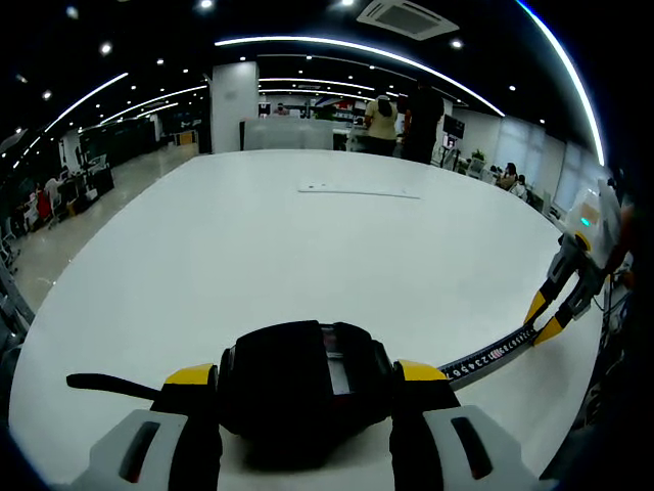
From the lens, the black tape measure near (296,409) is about 0.06 meters away.
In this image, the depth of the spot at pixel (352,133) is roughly 3.12 meters.
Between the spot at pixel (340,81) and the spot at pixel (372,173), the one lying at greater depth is the spot at pixel (340,81).
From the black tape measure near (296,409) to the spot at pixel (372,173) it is 0.68 meters.
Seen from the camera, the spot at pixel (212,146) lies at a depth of 5.06 meters.
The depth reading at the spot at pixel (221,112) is 4.58 meters.
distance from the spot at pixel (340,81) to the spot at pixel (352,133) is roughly 4.07 meters
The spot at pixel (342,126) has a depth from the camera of 3.55 meters.
